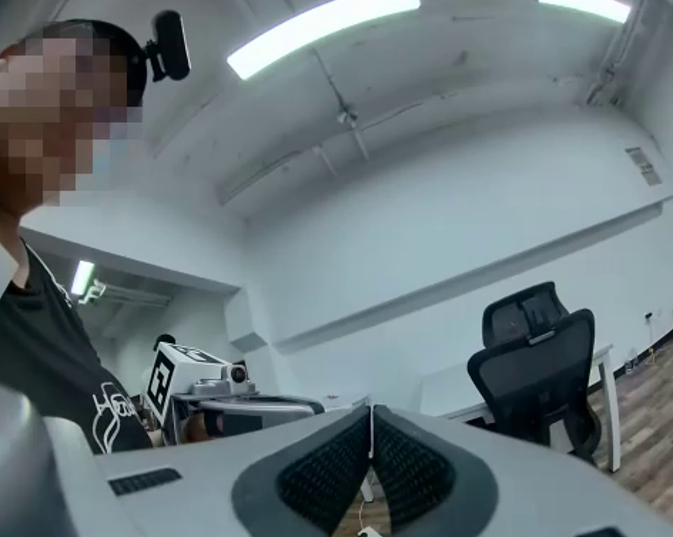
**quick check: the spot at pixel (332, 161) or the spot at pixel (191, 302) closer to cam?**
the spot at pixel (332, 161)

**Depth reading at the spot at pixel (364, 220)?**
2.04 meters

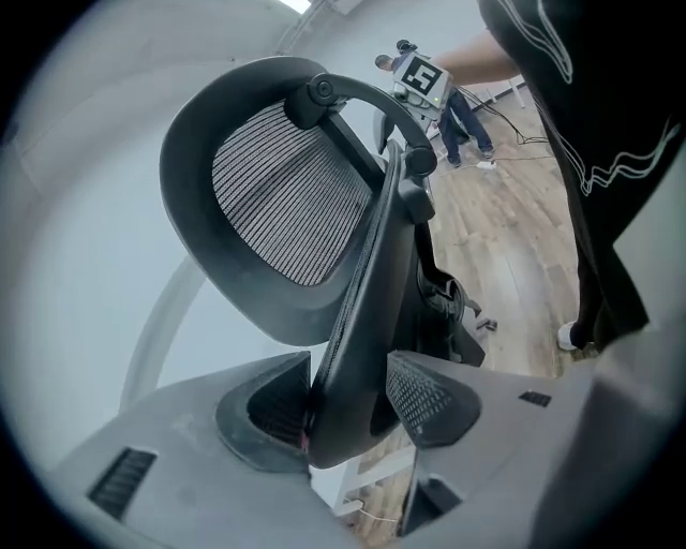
**quick check: the spot at pixel (211, 291) or the spot at pixel (463, 159) closer to cam?**
the spot at pixel (211, 291)

**Depth reading at the spot at pixel (448, 206)?**
1.41 meters

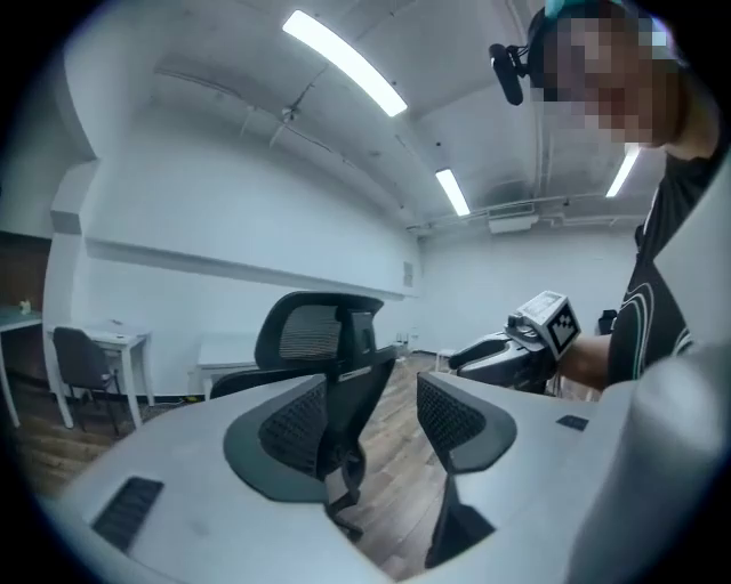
**quick check: the spot at pixel (499, 222) or the spot at pixel (306, 288) closer to cam?**
the spot at pixel (306, 288)

**Depth reading at the spot at pixel (423, 167)?**
2.23 meters

